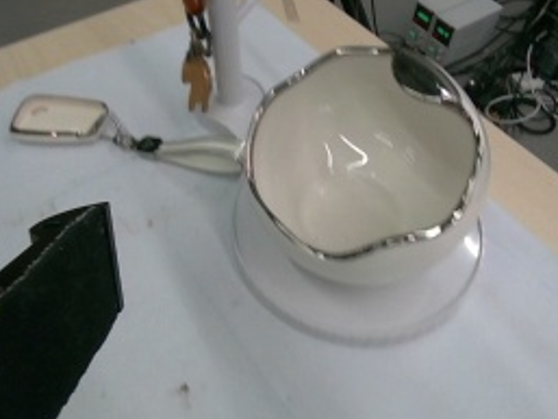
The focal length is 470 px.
From the viewpoint of this photo, point (x=205, y=229) is 12.8 inches away.
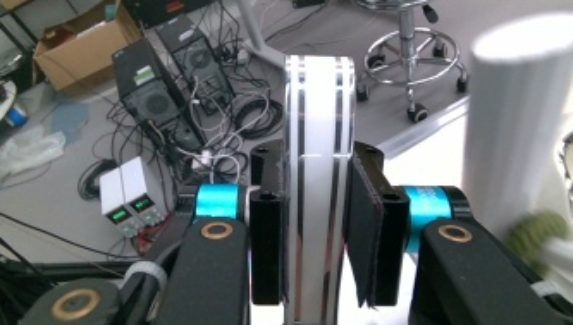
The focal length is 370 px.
From the viewpoint of this photo, point (x=332, y=23) is 73.7 inches away.
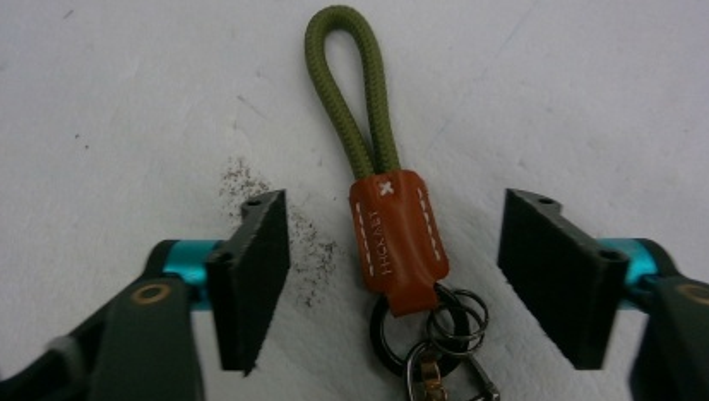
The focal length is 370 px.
From the viewpoint of this photo, point (x=574, y=35) is 5.1 inches away.
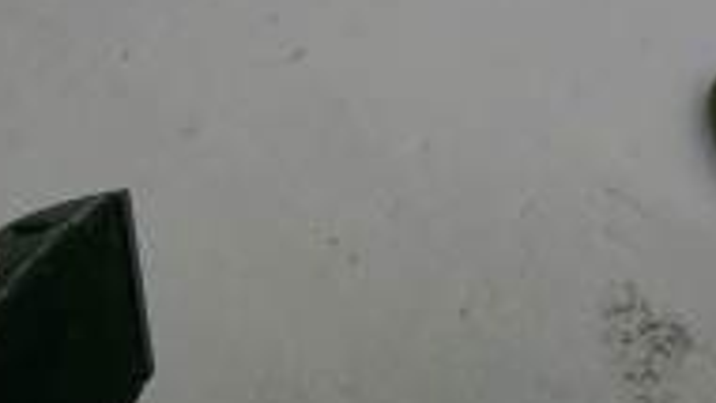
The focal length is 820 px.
From the viewpoint of this photo, point (x=212, y=47) is 8.4 inches away.
